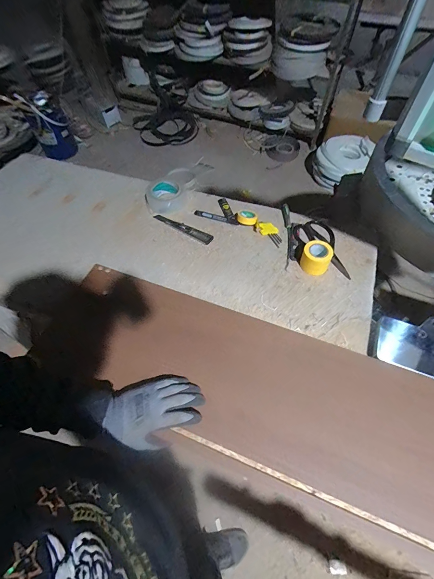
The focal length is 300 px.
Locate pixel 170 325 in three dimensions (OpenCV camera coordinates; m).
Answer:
(-0.097, 0.076, 0.617)

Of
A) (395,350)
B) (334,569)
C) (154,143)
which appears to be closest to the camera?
(395,350)

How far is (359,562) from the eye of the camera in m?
1.140

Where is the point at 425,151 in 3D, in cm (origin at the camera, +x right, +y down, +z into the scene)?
(30.1, -20.0, 42.7)

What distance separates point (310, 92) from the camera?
2.236 meters

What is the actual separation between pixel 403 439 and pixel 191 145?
2.614 metres

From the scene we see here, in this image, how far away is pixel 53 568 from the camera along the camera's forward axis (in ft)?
0.694

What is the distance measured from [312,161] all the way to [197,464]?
6.990 ft

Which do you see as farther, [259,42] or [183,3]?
[259,42]

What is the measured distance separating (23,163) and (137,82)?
1.877 metres

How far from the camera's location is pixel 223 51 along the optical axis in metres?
2.076

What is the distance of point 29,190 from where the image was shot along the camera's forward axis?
939 mm

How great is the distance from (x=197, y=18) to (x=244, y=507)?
107.47 inches

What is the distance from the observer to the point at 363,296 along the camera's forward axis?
2.201ft

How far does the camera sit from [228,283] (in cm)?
71.6

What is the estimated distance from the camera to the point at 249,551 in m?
1.180

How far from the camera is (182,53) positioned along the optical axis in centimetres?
204.2

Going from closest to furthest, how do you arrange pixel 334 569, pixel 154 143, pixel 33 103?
1. pixel 334 569
2. pixel 33 103
3. pixel 154 143

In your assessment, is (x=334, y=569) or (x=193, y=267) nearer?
(x=193, y=267)

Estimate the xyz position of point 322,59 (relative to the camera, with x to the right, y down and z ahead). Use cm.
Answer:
(71.6, -156.8, 201.2)

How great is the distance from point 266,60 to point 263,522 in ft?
9.054

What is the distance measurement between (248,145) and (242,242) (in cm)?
203.2
